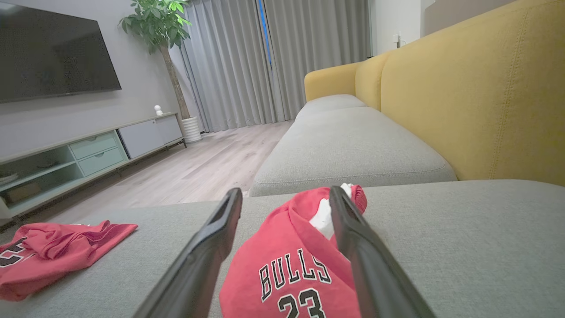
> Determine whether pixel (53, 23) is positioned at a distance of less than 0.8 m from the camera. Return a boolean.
false
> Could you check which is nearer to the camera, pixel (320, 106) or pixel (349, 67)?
pixel (320, 106)
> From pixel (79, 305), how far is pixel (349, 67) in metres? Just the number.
2.82
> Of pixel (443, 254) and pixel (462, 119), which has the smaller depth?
pixel (443, 254)
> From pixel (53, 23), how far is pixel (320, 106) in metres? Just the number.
2.44
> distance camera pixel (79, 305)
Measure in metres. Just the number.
0.26
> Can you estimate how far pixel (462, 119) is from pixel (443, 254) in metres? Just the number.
0.46
